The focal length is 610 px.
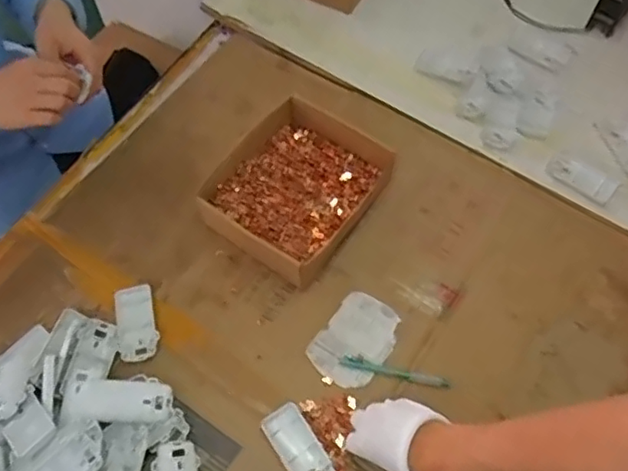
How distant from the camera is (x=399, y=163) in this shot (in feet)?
2.75

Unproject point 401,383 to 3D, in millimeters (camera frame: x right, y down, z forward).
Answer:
(101, 172, 707)

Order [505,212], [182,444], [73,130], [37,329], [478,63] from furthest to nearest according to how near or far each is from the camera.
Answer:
[73,130], [478,63], [505,212], [37,329], [182,444]

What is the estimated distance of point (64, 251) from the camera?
0.79 m

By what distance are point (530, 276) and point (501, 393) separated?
156 millimetres

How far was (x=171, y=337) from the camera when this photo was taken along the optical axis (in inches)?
28.78

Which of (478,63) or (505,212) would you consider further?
(478,63)

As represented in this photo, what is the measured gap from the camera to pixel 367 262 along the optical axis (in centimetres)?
78.5

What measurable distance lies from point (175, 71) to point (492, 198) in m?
0.51

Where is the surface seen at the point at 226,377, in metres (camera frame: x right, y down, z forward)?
(-0.103, 0.167, 0.711)

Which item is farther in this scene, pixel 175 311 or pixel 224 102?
pixel 224 102

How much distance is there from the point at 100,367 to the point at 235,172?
0.960 feet

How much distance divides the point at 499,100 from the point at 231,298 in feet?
1.55

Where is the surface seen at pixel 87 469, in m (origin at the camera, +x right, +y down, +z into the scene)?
(-0.227, 0.234, 0.605)

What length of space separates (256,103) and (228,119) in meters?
0.05

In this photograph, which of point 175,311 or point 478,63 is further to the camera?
point 478,63

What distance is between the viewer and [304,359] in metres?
0.72

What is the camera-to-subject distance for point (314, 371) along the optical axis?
0.72m

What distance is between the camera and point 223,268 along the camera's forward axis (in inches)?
30.68

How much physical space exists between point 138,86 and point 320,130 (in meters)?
0.70

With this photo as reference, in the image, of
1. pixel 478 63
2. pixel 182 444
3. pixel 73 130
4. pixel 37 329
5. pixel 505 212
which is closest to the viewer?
pixel 182 444

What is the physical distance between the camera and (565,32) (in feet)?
3.09

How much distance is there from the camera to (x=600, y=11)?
0.92m
